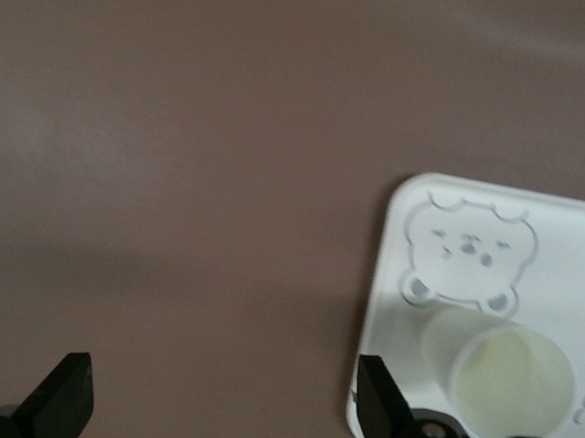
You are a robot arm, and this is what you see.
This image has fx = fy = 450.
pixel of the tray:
x=575, y=250
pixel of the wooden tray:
can't see any wooden tray
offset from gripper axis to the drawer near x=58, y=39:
no drawer visible
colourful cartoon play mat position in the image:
colourful cartoon play mat not found
